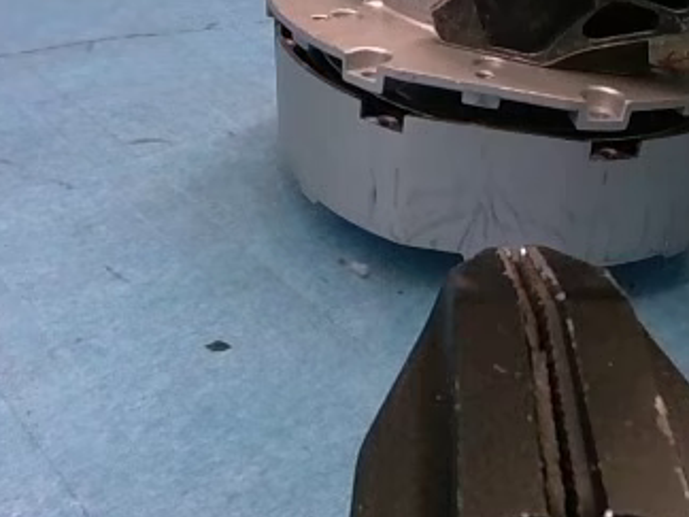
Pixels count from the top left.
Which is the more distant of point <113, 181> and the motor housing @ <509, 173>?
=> Point <113, 181> is deeper.
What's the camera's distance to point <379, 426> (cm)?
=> I'd say 7.3 centimeters.
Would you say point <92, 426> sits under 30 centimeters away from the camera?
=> yes
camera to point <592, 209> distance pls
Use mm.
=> Estimated at 133 millimeters.
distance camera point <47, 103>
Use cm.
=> About 19.9 centimeters from the camera.
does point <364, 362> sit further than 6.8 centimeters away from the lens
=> yes
